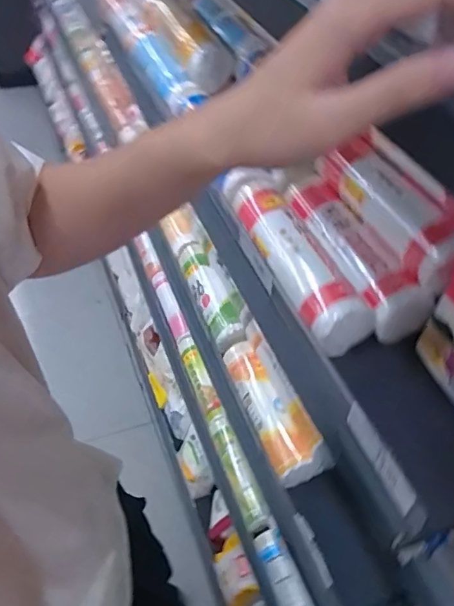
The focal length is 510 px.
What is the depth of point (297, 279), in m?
0.557
